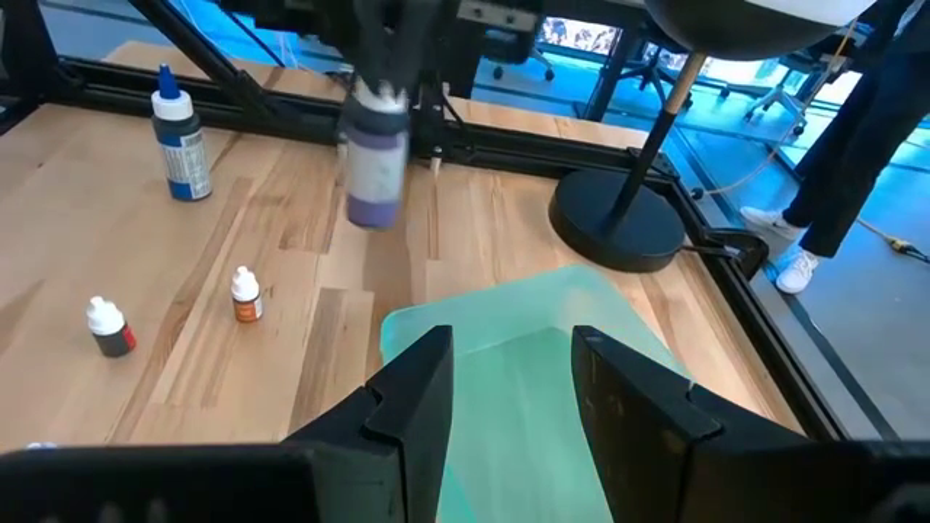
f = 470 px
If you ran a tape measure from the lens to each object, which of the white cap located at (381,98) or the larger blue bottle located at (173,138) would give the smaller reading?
the white cap
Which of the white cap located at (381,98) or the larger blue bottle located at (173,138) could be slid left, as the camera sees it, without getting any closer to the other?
the larger blue bottle
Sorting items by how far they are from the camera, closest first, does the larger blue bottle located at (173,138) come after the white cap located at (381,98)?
yes
